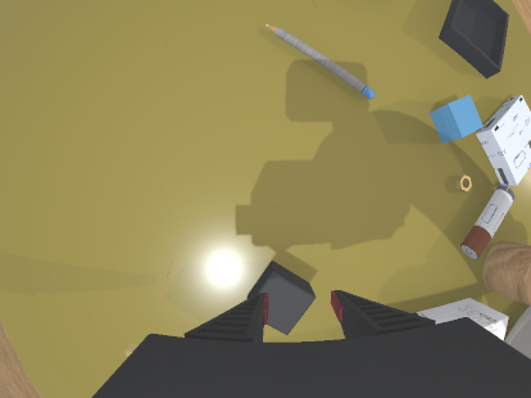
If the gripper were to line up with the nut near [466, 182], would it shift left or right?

The answer is right.

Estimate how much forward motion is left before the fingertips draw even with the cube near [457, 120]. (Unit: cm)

Something like 3.9 centimeters.

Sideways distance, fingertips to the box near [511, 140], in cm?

Looks like 19.8 centimeters right.

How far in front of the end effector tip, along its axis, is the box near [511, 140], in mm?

Around 47 millimeters to go.

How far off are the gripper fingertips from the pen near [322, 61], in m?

It's 0.167 meters.

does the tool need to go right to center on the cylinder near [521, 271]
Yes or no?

Yes.

